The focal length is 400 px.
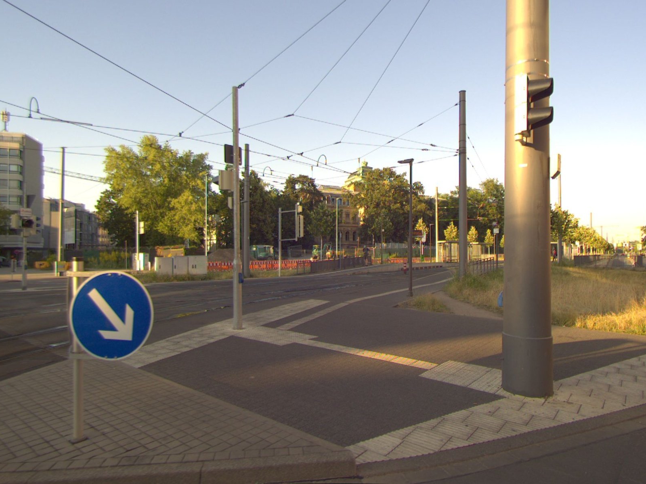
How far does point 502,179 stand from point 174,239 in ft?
227

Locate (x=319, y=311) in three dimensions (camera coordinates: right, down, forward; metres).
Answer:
(-0.07, 1.54, 9.15)

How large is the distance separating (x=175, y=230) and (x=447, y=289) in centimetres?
6367

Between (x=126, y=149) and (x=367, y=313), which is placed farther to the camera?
(x=126, y=149)

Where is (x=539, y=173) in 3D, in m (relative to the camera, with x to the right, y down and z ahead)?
(2.29, -0.69, 4.10)

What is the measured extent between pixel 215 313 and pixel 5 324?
3.99 m

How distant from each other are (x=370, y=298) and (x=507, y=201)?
808 cm

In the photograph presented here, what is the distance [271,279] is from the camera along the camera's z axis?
20245mm

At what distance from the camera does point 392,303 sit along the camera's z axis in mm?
10614

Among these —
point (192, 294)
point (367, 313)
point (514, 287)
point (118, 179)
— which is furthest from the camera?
point (118, 179)

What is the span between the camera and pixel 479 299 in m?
11.9

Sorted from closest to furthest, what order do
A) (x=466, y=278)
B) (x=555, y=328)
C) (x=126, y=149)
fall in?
1. (x=555, y=328)
2. (x=466, y=278)
3. (x=126, y=149)

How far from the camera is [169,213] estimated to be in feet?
221

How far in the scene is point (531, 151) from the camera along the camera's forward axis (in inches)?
159

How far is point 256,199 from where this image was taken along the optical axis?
80.6 metres

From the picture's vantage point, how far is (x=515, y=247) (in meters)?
4.10

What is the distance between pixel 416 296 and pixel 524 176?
25.9 ft

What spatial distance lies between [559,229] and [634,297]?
33781 mm

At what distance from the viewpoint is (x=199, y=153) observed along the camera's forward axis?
71945mm

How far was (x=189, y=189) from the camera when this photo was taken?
237ft

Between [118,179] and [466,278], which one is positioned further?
[118,179]

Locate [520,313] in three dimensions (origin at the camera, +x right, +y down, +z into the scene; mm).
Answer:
(2057, 713, 4037)

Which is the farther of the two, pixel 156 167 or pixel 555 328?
pixel 156 167
